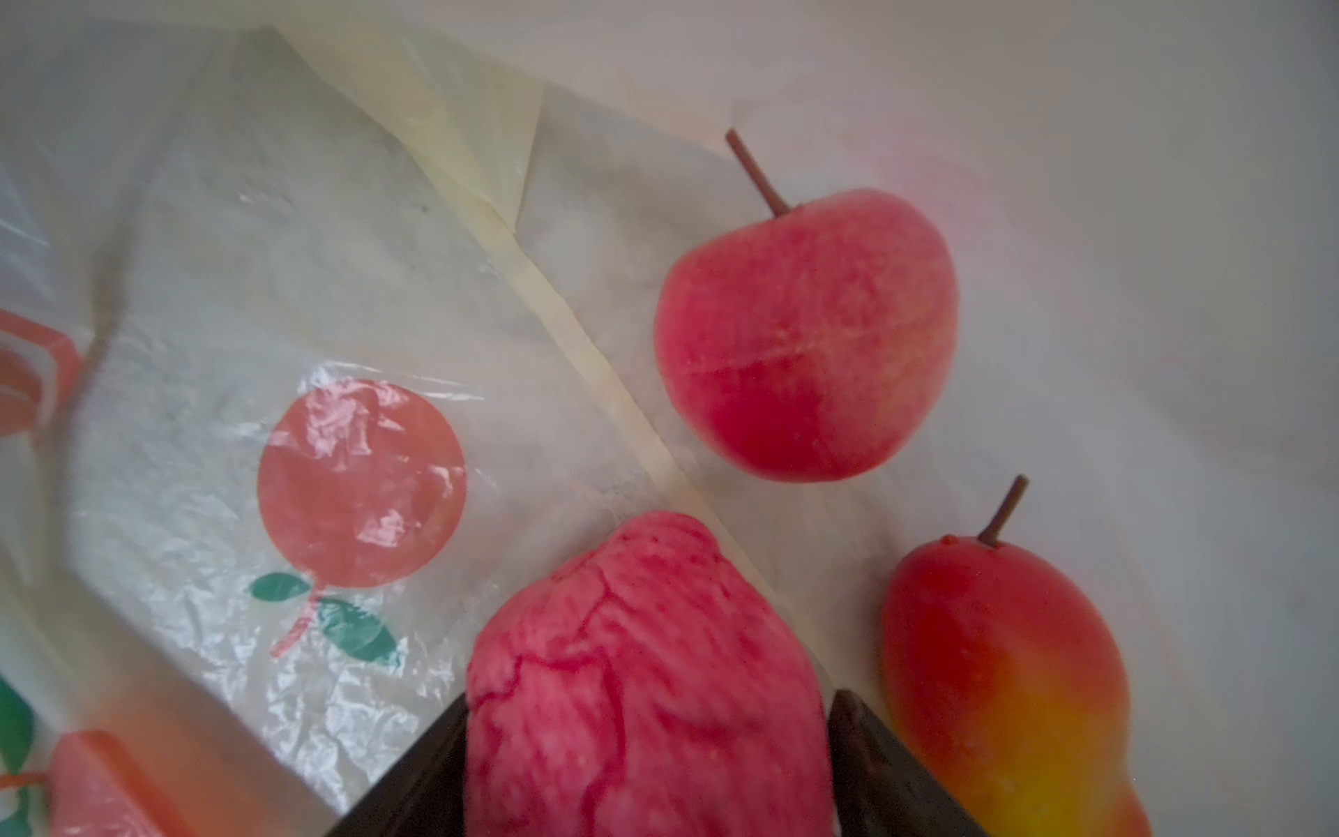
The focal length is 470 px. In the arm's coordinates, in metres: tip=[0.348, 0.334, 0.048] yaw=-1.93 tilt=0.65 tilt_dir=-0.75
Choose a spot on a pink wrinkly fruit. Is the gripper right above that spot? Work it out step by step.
Pink wrinkly fruit: at (644, 695)
Spot straight below the gripper: (653, 707)
Error right in the picture ≈ -0.010 m
Error up in the picture ≈ 0.012 m
Picture right, in the arm's axes = (cos(yaw), sin(yaw)) = (cos(-1.93), sin(-1.93)) = (-0.352, -0.936)
Picture up, in the arm's axes = (-sin(yaw), cos(yaw)) = (0.936, -0.352)
Move = error right * picture right + error up * picture up = -0.010 * (-0.352, -0.936) + 0.012 * (0.936, -0.352) = (0.015, 0.005) m
Target = tip + move = (0.348, 0.334) + (0.015, 0.005) = (0.363, 0.339) m
Length of the move = sqrt(0.015^2 + 0.005^2) = 0.016 m
Lined up (within 0.02 m)? 0.016 < 0.02, so yes
